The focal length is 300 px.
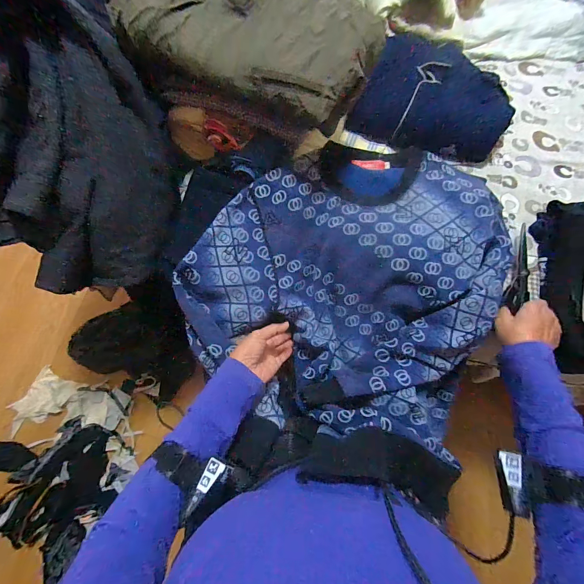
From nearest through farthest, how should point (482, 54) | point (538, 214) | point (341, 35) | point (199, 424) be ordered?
point (199, 424) → point (341, 35) → point (538, 214) → point (482, 54)

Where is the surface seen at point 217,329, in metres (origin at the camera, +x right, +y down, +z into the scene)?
(-0.132, 0.065, 0.531)

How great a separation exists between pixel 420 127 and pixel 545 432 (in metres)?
0.59

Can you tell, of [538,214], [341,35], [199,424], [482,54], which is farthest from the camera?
[482,54]

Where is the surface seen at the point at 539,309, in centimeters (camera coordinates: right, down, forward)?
(37.5, 2.7, 45.6)

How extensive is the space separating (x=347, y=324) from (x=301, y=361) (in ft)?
0.37

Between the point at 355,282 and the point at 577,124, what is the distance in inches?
25.58

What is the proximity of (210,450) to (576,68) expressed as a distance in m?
1.14

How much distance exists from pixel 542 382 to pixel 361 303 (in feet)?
0.88

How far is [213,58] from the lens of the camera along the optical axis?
47.3 centimetres

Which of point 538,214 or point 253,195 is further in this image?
point 538,214

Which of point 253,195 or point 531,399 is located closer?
point 531,399

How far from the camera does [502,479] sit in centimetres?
37.5

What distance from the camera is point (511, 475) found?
1.206ft

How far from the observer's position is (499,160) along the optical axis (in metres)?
0.64

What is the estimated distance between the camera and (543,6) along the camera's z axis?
0.75 m

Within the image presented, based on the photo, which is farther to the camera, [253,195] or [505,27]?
[505,27]

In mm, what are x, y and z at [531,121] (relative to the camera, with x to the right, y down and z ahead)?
(533, -380, 670)

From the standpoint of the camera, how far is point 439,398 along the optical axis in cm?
61.3

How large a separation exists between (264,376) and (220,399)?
0.07 metres

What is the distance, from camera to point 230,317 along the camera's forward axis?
53.3 cm

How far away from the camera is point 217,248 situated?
52.7cm

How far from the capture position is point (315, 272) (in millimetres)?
549
